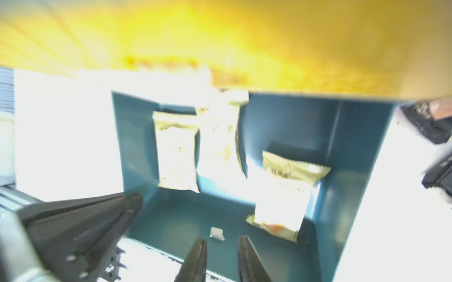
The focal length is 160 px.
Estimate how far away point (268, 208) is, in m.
0.18
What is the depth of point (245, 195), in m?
0.21
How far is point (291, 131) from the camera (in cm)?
17.7
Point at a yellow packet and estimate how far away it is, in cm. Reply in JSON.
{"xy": [291, 177], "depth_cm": 16.3}
